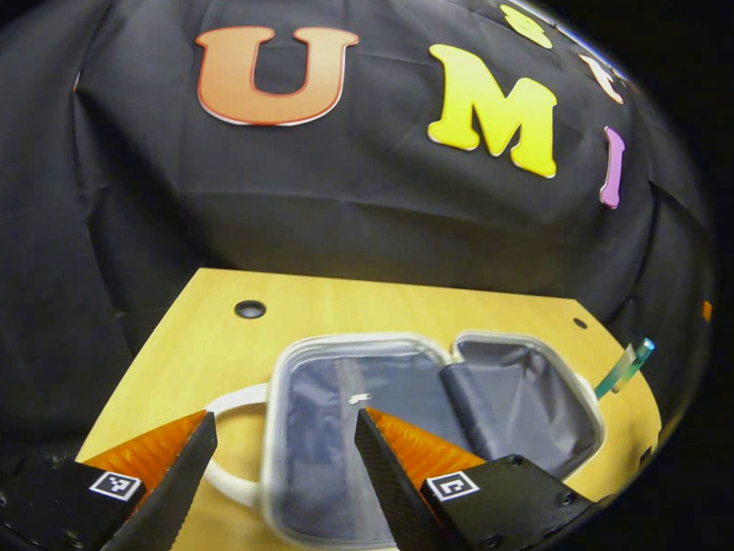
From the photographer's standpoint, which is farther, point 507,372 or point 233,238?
point 233,238

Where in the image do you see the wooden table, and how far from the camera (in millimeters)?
[223, 345], 329 millimeters

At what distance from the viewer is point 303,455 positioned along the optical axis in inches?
7.04

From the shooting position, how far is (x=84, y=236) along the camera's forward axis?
353mm

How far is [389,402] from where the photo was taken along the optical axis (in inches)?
10.22

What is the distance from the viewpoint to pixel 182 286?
539mm

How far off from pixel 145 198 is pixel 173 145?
137 mm

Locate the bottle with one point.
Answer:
(626,368)

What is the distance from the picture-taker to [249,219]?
0.511m

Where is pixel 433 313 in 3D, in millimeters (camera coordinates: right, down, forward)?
(131, 79, 543)

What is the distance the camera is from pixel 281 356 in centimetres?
25.0

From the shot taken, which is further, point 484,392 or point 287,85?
point 287,85

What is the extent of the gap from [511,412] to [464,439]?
0.143 metres

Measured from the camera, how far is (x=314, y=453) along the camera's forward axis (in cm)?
18.4

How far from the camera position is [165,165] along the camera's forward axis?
0.416 m

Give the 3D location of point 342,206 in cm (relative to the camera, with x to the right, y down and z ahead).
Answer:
(-4.3, -14.7, 53.2)

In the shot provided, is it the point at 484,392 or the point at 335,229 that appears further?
the point at 335,229

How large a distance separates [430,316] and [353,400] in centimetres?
30.9

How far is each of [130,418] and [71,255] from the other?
42.7 cm

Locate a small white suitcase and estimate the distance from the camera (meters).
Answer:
(431, 399), 0.274 meters
